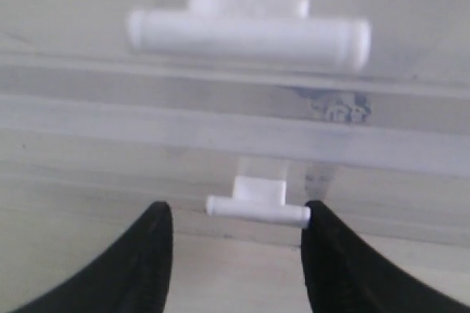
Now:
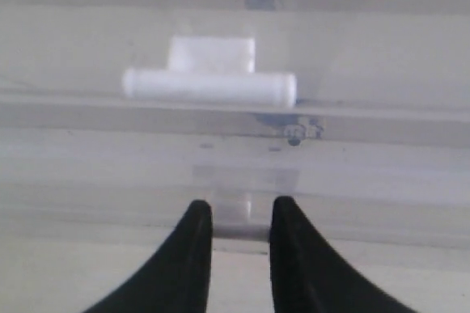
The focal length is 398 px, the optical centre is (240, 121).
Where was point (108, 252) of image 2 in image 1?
hidden
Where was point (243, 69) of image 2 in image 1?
[293, 12]
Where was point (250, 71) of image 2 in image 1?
[302, 16]
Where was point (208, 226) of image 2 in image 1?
on the gripper
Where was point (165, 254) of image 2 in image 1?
on the gripper
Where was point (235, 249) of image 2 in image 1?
[263, 251]
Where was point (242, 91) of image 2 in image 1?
[289, 42]
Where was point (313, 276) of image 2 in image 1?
on the gripper
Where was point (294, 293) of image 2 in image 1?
on the gripper
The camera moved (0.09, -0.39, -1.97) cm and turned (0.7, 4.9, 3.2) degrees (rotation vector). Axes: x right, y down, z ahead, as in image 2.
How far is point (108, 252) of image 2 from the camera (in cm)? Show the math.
Match in image 1: hidden, so can't triangulate
Depth: about 16.3 cm
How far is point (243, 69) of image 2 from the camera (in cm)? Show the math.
Match in image 1: (293, 12)
Lens distortion: small
Corrected for the turn = (293, 12) rotated by (-0.7, -4.9, -3.2) degrees = (253, 16)
Shift in y = 16 - 69 = -53 px
Pixels from centre = 16 - 121 = -105 px
Depth = (focal length * move down - pixels from centre * move ahead) / shift = (398 * (-0.39) - (-105) * (-1.97)) / (-53) = (-155.22 - 206.85) / (-53) = -362.07 / (-53) = 6.8 cm
